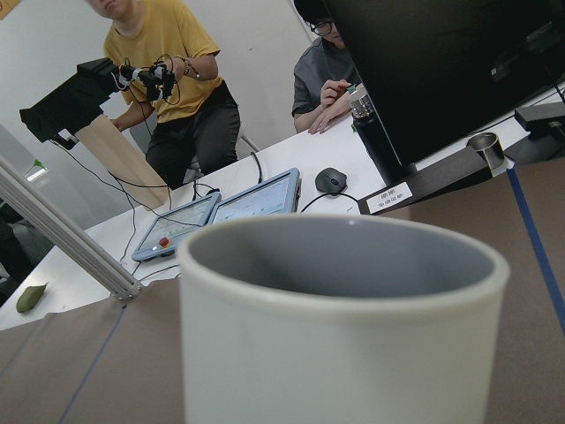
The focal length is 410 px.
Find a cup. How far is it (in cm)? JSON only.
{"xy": [320, 318], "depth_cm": 7.6}
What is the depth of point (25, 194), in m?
0.771
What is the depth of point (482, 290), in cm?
8.9
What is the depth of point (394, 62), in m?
0.572
